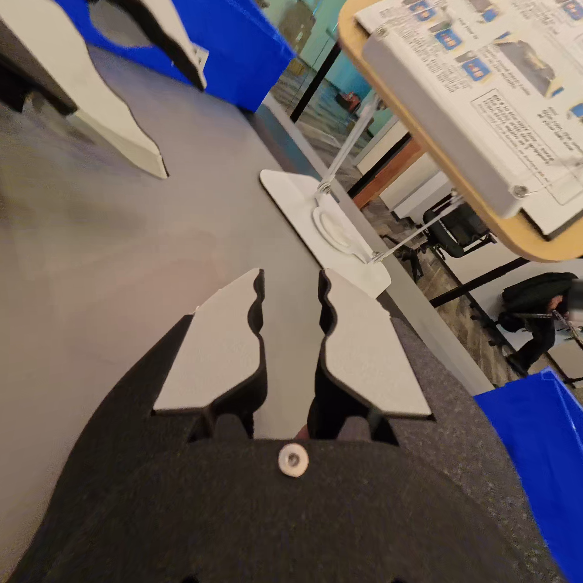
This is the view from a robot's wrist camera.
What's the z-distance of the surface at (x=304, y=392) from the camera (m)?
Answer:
0.188 m
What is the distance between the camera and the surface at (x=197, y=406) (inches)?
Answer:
2.5 in
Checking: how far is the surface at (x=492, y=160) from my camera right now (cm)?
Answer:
20.3 cm
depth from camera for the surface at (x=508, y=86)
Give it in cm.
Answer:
23.8 cm
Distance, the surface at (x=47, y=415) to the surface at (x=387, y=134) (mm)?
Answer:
4359 mm
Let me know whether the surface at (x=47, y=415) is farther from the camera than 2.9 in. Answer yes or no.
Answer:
yes
